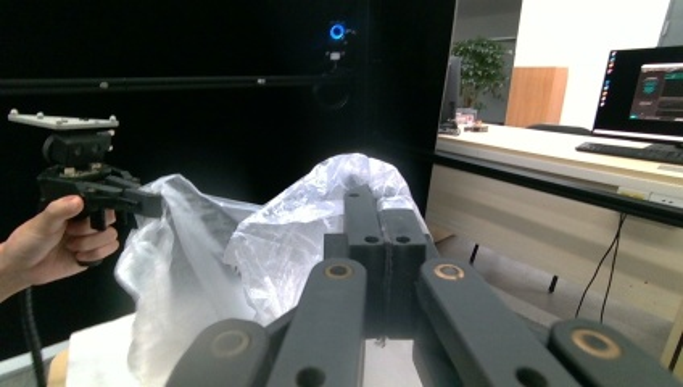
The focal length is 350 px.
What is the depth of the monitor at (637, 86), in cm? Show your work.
Actual span ≈ 35.3 cm
Edges: (637, 49), (637, 133)
Apparent span = 133 - 49 = 84 px
Distance = focal length · actual span / apparent span = 350 · 35.3 / 84 = 147.1 cm
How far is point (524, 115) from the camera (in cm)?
406.1
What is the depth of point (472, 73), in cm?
454.3
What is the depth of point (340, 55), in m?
1.639
